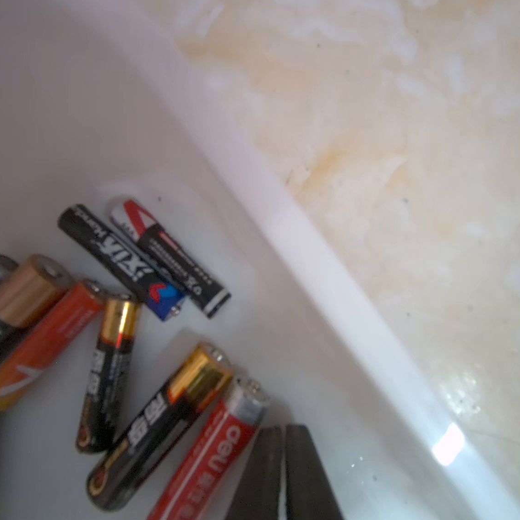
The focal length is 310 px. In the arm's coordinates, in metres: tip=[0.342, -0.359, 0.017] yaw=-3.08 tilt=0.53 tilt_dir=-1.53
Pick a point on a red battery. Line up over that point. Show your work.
Red battery: pixel (212, 458)
Going straight down, the gripper lands at: (279, 442)
Offset right in the picture ≈ -0.019 m
Offset up in the picture ≈ -0.001 m
Picture right, in the arm's axes = (cos(yaw), sin(yaw)) = (cos(-3.08), sin(-3.08)) = (-0.998, -0.062)
Picture up, in the arm's axes = (-sin(yaw), cos(yaw)) = (0.062, -0.998)
Move = offset right × picture right + offset up × picture up = -0.019 × (-0.998, -0.062) + (-0.001) × (0.062, -0.998) = (0.019, 0.002) m
New position = tip + move = (0.342, -0.359) + (0.019, 0.002) = (0.361, -0.357) m
Distance to move = √(0.019² + 0.002²) = 0.019 m
Lined up before the move (within 0.02 m)? 0.019 < 0.02, so yes
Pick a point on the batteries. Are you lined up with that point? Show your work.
Batteries: pixel (117, 372)
Going straight down, the gripper lands at: (279, 442)
Offset right in the picture ≈ -0.048 m
Offset up in the picture ≈ 0.021 m
Picture right, in the arm's axes = (cos(yaw), sin(yaw)) = (cos(-3.08), sin(-3.08)) = (-0.998, -0.062)
Picture up, in the arm's axes = (-sin(yaw), cos(yaw)) = (0.062, -0.998)
Move = offset right × picture right + offset up × picture up = -0.048 × (-0.998, -0.062) + 0.021 × (0.062, -0.998) = (0.049, -0.018) m
New position = tip + move = (0.342, -0.359) + (0.049, -0.018) = (0.391, -0.377) m
Distance to move = √(0.049² + (-0.018)²) = 0.052 m
Lined up (within 0.02 m)? 0.052 ≥ 0.02, so no
